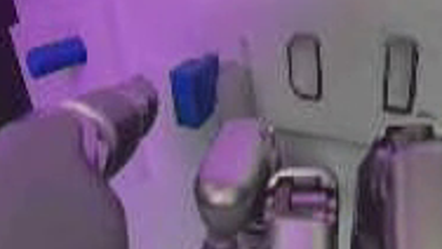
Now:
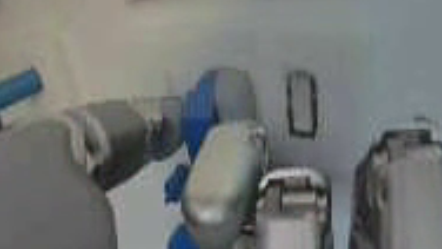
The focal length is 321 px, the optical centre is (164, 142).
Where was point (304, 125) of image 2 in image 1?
[400, 100]
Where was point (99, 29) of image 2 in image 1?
out of view
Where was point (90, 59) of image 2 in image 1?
[147, 27]
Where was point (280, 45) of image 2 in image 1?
[379, 11]
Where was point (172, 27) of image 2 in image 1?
out of view
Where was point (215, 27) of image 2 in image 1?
out of view
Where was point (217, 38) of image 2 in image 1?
[307, 1]
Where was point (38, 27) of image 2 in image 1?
out of view
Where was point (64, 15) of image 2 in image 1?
out of view
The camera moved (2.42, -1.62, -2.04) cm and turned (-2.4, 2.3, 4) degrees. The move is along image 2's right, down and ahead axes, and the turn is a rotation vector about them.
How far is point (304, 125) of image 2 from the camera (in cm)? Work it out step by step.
Match in image 1: (400, 100)
Lens distortion: too large to triangulate
Depth: about 12.2 cm
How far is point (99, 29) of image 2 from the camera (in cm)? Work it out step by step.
Match in image 1: out of view, so can't triangulate
Depth: about 16.9 cm
